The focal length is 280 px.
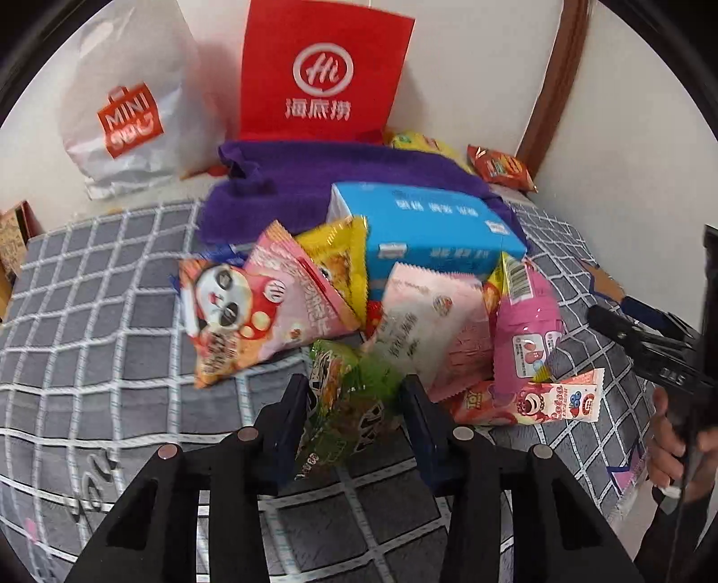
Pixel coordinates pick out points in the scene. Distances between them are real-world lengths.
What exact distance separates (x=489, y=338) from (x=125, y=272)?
28.1 centimetres

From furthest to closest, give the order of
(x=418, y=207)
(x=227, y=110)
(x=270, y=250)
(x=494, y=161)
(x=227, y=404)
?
(x=494, y=161) > (x=227, y=110) > (x=418, y=207) > (x=270, y=250) > (x=227, y=404)

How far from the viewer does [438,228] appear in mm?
184

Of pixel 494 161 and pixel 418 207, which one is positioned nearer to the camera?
pixel 418 207

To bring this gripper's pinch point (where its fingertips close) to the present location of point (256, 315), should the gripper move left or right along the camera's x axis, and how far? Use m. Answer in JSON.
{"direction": "left", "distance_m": 0.050}

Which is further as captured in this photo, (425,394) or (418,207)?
(418,207)

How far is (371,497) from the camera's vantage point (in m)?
0.114

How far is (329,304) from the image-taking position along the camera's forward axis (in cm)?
16.0

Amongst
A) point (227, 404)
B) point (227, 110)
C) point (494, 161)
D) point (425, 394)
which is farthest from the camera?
point (494, 161)

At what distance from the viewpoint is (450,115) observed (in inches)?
18.43

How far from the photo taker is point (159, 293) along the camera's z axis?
0.559 feet

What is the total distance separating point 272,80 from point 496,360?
415 mm

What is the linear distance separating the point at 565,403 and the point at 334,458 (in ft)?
0.473

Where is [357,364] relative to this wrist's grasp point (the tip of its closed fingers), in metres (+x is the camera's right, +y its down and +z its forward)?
(0.002, -0.014, -0.023)

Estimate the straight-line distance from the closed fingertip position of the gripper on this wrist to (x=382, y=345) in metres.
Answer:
0.027

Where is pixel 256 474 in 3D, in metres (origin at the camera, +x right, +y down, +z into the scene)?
(-0.027, 0.045, 0.064)

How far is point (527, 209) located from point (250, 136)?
0.490 m

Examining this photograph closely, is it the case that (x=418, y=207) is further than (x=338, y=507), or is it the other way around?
(x=418, y=207)

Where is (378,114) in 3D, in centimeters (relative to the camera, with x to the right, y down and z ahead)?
(3.7, -30.4, 34.4)

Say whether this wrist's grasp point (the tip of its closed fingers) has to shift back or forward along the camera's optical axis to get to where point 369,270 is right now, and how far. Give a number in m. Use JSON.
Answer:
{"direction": "forward", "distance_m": 0.042}

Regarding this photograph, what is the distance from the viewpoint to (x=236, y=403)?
13.6 centimetres

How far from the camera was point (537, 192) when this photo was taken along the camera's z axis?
0.554m

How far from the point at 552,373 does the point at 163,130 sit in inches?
19.59

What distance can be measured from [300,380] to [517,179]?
674mm

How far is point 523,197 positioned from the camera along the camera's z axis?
515 mm

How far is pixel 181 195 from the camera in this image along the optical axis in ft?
0.883

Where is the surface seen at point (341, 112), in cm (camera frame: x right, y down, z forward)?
(-1.9, -29.6, 33.3)
